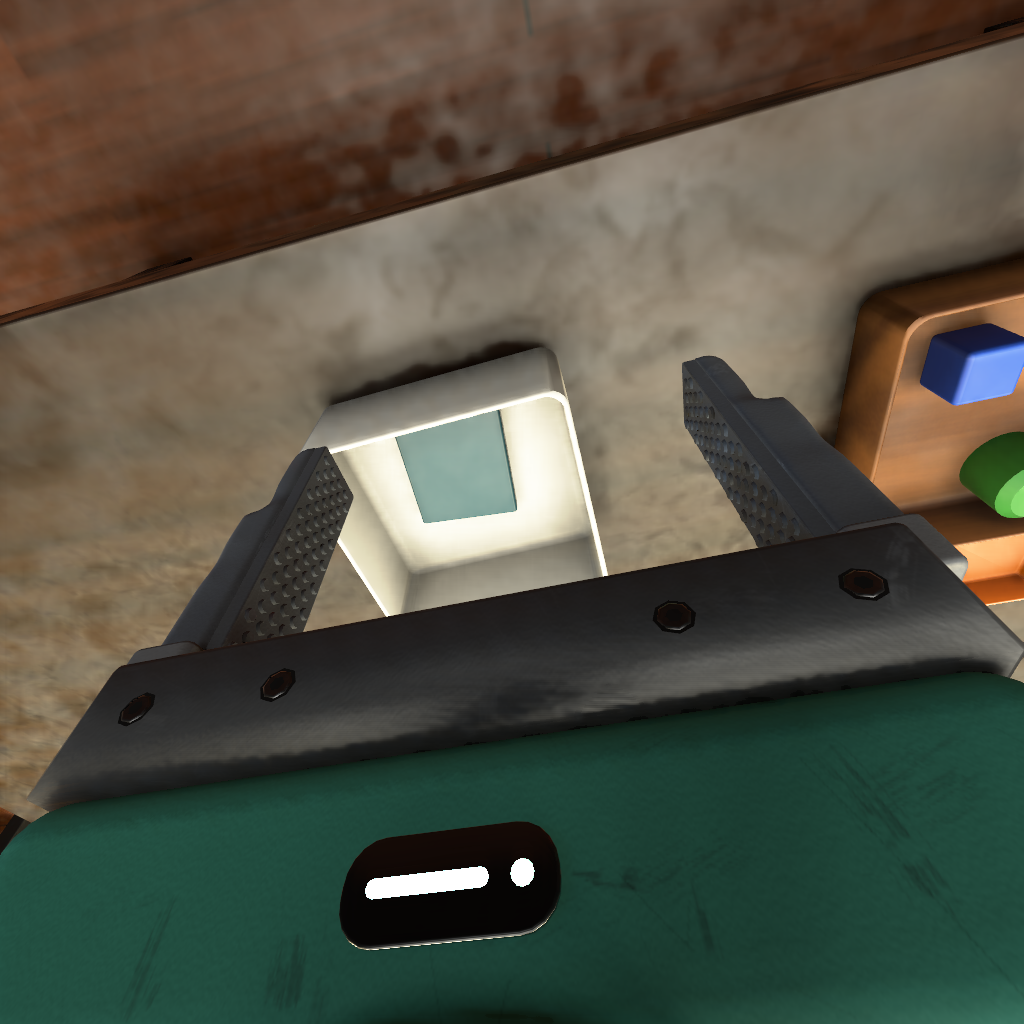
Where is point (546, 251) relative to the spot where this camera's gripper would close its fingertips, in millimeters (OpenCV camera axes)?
(19, -104, 97)

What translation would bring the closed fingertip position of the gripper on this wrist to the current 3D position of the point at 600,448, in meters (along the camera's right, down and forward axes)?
(0.057, -0.017, 0.166)

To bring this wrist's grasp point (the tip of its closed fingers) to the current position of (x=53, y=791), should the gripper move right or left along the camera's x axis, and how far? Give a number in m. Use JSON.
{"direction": "left", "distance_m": 0.053}

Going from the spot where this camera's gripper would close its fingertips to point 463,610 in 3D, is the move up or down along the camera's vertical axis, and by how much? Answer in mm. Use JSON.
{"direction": "down", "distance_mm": 36}

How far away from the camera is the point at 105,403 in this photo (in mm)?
291

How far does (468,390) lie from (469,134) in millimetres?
801

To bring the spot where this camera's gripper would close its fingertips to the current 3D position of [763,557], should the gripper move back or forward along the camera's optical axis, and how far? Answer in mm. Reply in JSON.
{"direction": "back", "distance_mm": 88}

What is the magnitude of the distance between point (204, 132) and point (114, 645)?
2.755ft

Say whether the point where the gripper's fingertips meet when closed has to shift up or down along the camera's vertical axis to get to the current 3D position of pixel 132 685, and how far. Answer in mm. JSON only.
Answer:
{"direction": "down", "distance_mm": 47}

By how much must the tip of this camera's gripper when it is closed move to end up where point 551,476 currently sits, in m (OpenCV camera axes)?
(0.027, 0.000, 0.173)

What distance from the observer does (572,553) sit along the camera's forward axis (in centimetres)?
34.3

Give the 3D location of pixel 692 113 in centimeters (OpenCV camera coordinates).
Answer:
(29.0, -64.1, 82.0)

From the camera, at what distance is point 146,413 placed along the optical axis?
295 millimetres

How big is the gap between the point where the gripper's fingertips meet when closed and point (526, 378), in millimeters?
103

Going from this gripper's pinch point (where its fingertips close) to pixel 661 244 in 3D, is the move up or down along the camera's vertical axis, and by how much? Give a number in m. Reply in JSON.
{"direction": "up", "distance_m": 0.107}

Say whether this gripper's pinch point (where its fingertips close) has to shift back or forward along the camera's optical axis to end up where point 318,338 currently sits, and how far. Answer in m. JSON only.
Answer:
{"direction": "forward", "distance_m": 0.120}

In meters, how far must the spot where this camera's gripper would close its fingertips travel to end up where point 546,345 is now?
0.144

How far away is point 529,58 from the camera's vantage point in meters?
0.774

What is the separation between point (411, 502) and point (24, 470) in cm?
23.9

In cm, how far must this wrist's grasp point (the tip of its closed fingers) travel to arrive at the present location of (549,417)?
15.3
